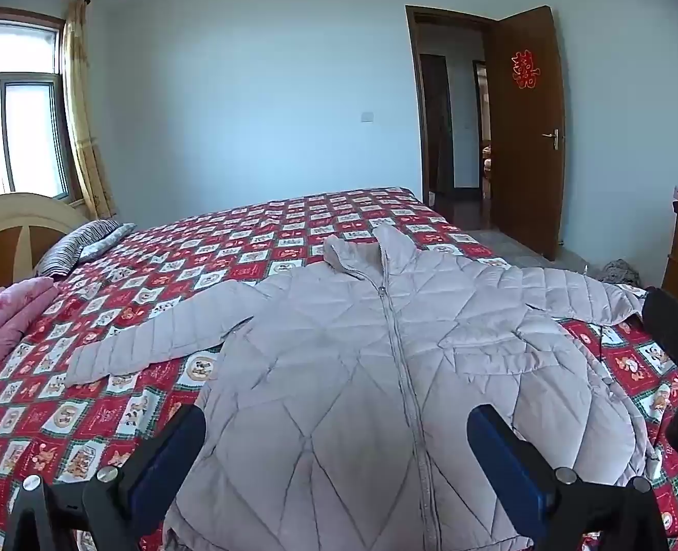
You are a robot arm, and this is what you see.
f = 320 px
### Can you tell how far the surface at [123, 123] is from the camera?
Seen from the camera, the surface at [123, 123] lies at a depth of 6.1 ft.

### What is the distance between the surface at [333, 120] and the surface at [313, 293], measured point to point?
In the real scene, the surface at [333, 120] and the surface at [313, 293] are separated by 6.8 ft, point to point.

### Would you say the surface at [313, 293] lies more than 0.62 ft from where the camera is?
Yes

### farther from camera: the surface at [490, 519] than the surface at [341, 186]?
No

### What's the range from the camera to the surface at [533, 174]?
The depth at the surface at [533, 174] is 6.6 ft.

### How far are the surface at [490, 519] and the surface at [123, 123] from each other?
The actual distance between the surface at [490, 519] and the surface at [123, 123] is close to 9.4 ft.

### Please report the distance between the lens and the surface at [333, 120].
The depth of the surface at [333, 120] is 7.0 ft.

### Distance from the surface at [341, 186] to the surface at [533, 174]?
A straight line from the surface at [533, 174] to the surface at [341, 186] would be 4.9 ft long.

